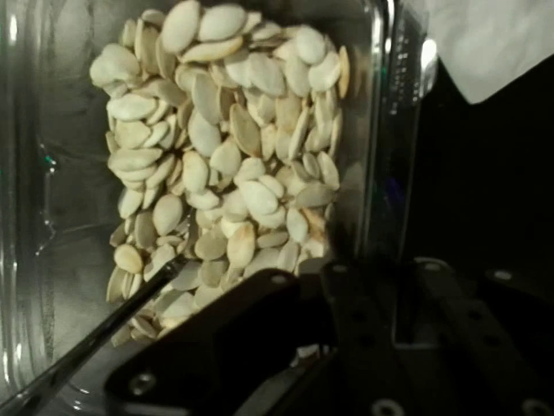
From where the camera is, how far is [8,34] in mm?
211

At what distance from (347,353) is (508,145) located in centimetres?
18.9

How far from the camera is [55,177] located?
0.723 ft

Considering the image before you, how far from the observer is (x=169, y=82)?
0.600ft

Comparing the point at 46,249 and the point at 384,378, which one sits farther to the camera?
the point at 46,249

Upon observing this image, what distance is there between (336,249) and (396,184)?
3.3cm

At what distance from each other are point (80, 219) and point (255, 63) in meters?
0.126

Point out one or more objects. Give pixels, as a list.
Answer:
- clear container [24, 190]

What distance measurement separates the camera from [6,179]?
21.9 cm

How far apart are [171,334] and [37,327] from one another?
173mm

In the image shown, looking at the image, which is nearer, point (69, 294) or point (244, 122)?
point (244, 122)

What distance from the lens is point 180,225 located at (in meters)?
0.198

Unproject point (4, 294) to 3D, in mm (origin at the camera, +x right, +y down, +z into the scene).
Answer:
(-146, 46, 226)

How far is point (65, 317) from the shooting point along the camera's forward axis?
230 mm

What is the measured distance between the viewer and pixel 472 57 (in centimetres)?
21.5

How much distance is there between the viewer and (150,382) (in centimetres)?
8.3

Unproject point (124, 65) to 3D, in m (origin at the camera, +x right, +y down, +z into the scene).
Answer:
(-0.065, -0.061, 0.181)
